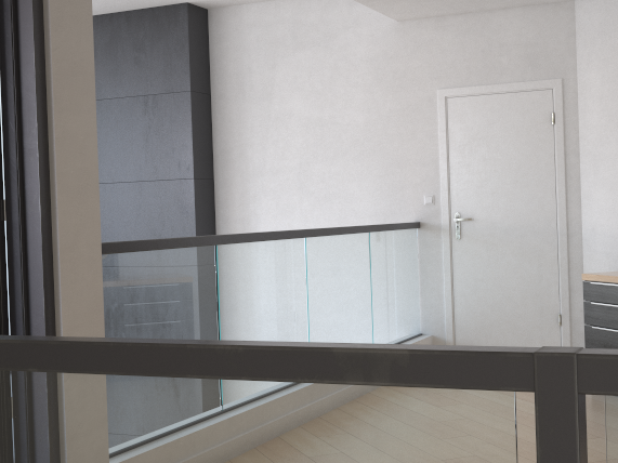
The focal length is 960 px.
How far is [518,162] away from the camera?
7.21 meters

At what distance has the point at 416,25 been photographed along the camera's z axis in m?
7.54

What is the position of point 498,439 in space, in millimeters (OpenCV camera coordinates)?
(245, 269, 1232)

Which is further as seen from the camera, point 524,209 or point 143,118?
point 143,118

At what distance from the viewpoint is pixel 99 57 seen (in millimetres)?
8492

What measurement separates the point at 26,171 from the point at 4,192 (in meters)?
0.12

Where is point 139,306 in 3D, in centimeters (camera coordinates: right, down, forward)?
(-75, 33, 427)

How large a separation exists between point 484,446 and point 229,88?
286 inches

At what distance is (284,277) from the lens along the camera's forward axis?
5.51 metres

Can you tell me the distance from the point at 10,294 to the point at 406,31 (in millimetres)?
4681

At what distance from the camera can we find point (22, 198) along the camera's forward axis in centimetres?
367

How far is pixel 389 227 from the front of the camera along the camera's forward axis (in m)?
6.96

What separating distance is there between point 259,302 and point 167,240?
3.14 ft

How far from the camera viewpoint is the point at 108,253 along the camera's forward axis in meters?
4.06

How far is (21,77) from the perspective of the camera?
366 centimetres

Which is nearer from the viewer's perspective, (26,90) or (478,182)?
(26,90)

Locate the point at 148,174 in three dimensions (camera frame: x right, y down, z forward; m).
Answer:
(-1.37, -0.49, 8.30)

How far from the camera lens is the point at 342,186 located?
7.86 meters

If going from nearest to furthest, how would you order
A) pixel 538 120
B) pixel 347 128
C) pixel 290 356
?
pixel 290 356 < pixel 538 120 < pixel 347 128

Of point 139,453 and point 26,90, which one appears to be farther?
point 26,90

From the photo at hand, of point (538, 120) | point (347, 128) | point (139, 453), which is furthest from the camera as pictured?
point (347, 128)

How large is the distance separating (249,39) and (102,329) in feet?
15.6

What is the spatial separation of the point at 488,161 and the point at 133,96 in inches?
123
